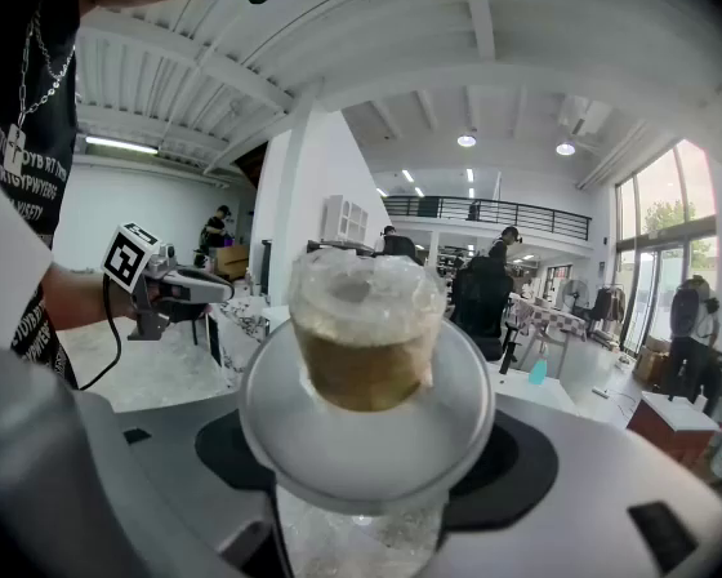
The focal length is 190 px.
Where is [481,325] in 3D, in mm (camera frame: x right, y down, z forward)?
(1112, 342, 1603)

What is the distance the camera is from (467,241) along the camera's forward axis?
22.006 feet

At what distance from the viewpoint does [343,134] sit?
2990 mm

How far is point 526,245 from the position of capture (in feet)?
16.91

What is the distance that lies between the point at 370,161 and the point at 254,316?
8001 millimetres

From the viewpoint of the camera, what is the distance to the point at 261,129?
187.2cm

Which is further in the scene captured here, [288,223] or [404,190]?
[404,190]

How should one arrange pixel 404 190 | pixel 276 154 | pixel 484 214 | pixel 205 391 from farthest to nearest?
pixel 404 190 → pixel 484 214 → pixel 276 154 → pixel 205 391

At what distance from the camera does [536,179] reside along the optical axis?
15.227ft

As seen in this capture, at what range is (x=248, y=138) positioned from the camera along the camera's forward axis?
81.16 inches

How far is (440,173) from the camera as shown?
269.43 inches

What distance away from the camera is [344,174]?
129.58 inches

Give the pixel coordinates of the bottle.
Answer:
[365,405]

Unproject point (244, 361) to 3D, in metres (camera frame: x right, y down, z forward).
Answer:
(-1.062, 0.658, 1.570)

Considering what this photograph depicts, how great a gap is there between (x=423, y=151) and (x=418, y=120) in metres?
1.19

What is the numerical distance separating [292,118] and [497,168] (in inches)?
281.46

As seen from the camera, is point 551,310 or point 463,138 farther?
point 463,138

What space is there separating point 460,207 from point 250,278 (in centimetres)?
725.1
